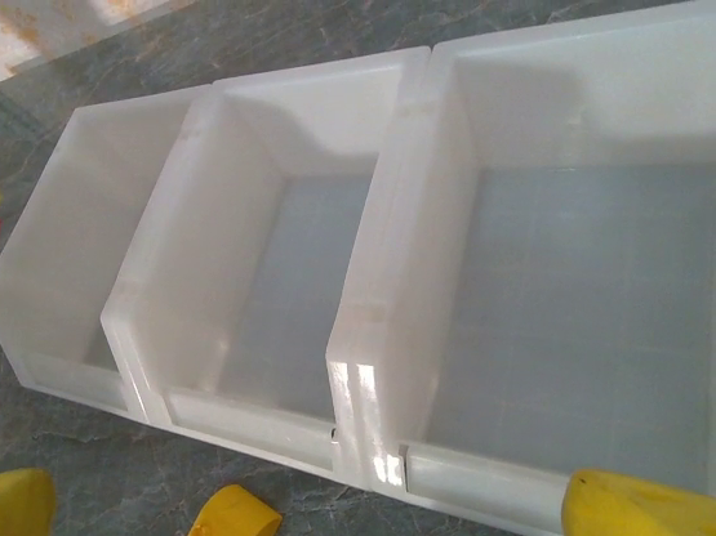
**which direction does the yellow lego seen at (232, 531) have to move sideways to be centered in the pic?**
right

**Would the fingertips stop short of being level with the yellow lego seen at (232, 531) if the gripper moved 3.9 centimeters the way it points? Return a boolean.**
true

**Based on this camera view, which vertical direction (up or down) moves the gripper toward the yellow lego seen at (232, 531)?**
down

